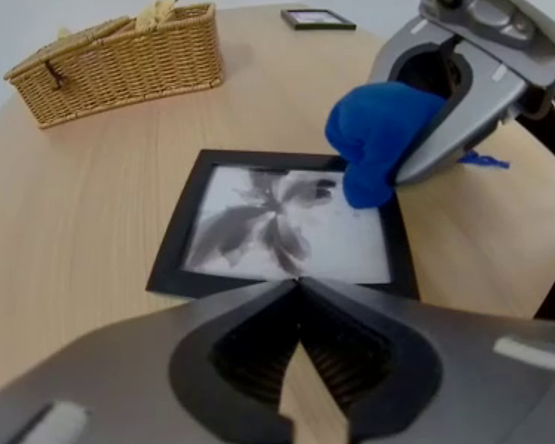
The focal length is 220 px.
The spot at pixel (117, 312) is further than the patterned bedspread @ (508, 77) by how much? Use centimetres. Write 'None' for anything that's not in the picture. None
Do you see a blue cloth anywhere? yes
